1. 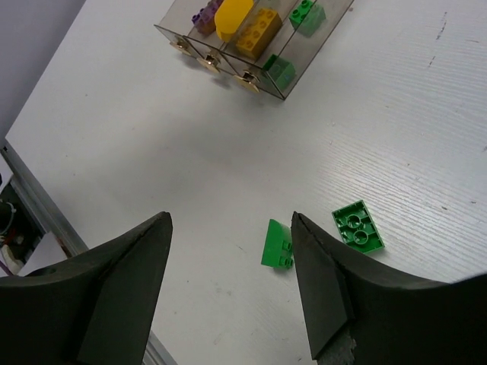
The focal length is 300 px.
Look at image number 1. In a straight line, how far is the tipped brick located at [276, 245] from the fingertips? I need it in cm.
16.0 centimetres
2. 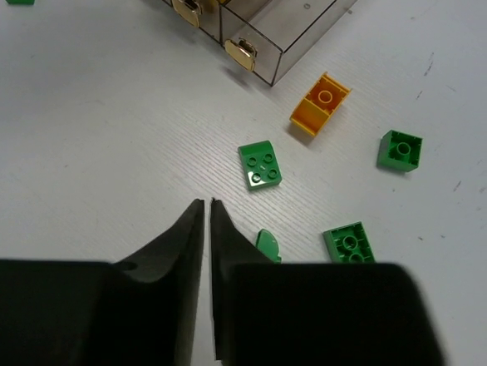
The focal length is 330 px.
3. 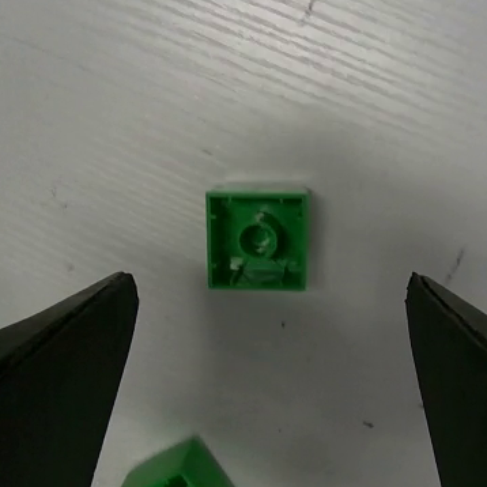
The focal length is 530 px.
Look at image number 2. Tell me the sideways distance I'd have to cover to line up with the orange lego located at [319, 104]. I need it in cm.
right 9.9 centimetres
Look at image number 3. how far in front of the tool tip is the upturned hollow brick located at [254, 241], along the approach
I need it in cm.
2.4 centimetres
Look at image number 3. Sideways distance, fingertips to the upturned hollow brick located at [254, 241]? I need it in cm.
left 0.6 centimetres
